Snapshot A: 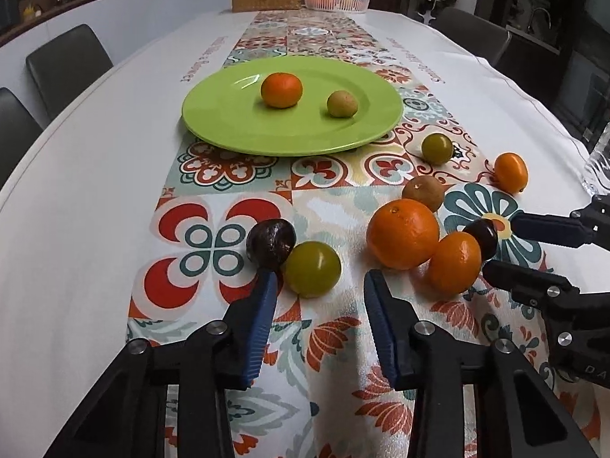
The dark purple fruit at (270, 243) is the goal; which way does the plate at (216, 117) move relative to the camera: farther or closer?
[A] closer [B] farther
A
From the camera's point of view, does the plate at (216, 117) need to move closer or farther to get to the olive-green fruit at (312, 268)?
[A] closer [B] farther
A
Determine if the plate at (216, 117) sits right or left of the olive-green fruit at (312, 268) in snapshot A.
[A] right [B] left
B
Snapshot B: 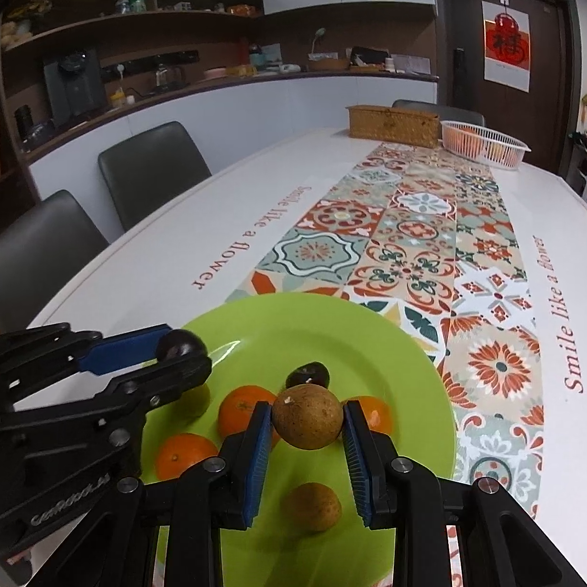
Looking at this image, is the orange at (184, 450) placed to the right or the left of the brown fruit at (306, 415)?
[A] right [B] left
B
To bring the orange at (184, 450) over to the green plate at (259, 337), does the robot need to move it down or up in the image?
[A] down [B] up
B
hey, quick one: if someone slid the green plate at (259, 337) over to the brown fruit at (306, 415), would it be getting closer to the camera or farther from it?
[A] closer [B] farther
A
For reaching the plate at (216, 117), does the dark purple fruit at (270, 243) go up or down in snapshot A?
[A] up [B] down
A
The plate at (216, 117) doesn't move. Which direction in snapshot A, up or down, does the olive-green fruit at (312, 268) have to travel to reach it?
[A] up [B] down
A
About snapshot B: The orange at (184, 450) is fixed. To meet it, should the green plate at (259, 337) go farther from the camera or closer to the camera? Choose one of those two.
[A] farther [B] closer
B
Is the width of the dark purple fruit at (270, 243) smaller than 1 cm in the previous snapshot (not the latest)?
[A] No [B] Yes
A
